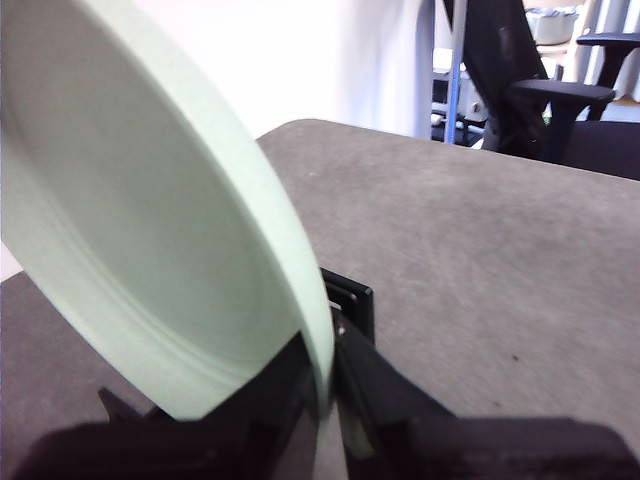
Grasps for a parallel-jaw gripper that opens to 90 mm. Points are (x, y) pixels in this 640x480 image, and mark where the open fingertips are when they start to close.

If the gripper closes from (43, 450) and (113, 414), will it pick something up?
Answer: No

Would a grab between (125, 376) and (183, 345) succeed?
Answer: No

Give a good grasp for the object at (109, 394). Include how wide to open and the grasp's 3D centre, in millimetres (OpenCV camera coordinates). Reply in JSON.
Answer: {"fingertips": [[115, 444], [146, 407]], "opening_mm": 31, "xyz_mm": [-139, 131, 324]}

